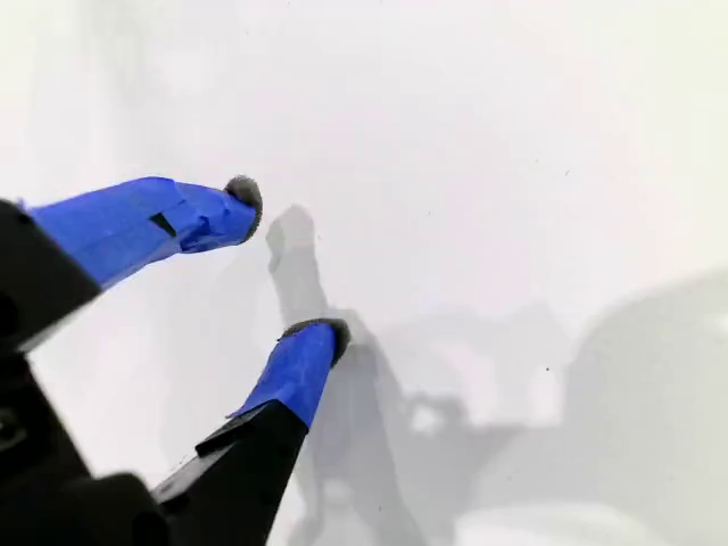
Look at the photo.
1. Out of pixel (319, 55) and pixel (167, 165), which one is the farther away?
Pixel (167, 165) is the more distant one.
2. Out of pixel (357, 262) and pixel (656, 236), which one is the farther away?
Pixel (357, 262) is the more distant one.
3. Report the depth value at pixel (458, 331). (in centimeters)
Roughly 14 cm from the viewpoint.
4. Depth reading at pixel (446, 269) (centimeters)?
The depth is 14 cm.
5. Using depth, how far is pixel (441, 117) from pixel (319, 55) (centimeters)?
Roughly 5 cm in a straight line.
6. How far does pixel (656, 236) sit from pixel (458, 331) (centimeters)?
About 5 cm, straight-line.
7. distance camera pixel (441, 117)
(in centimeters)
14 cm, roughly.
